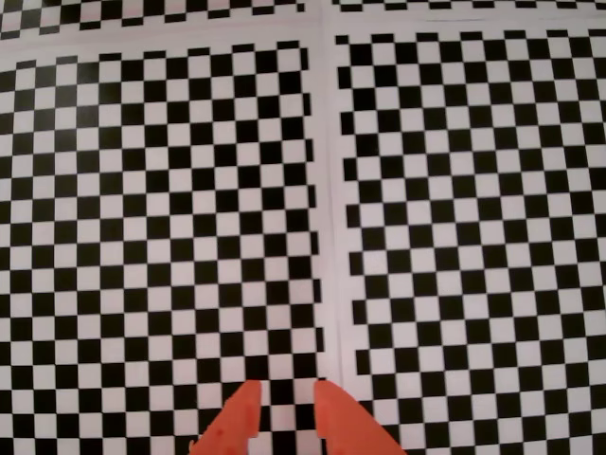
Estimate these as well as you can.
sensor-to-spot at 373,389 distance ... 8.7 centimeters
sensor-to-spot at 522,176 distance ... 9.0 centimeters
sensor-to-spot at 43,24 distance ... 9.5 centimeters
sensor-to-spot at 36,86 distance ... 9.3 centimeters
